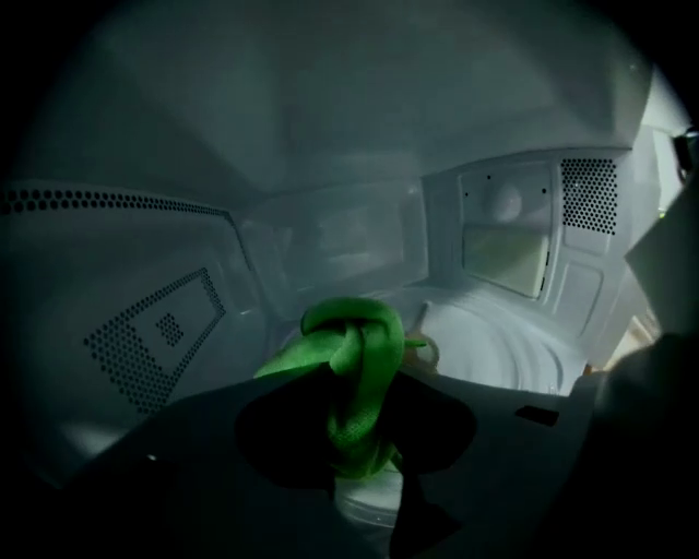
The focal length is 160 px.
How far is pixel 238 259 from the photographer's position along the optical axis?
7.10 inches

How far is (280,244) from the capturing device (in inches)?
8.35

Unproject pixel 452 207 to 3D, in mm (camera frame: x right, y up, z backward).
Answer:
(139, 101, -197)

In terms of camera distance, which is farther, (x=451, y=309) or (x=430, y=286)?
(x=430, y=286)

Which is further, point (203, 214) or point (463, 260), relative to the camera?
point (463, 260)

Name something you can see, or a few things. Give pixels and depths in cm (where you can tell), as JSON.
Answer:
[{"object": "bunched green cloth", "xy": [352, 355], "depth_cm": 8.8}, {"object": "round glass turntable plate", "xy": [502, 351]}]

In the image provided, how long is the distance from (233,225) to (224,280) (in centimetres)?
7.0

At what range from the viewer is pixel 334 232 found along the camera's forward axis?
0.23 m

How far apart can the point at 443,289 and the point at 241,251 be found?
0.976 feet

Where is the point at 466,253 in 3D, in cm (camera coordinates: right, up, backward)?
(15.7, 3.7, -19.8)

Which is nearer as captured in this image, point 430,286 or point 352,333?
point 352,333

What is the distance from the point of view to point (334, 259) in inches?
9.63

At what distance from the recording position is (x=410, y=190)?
240 mm

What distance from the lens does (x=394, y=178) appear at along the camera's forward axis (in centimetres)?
21.7

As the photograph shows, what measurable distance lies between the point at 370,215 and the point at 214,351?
255 millimetres

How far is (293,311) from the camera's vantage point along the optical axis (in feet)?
0.77

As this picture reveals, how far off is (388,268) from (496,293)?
16.4 centimetres

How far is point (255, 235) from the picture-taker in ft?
0.64
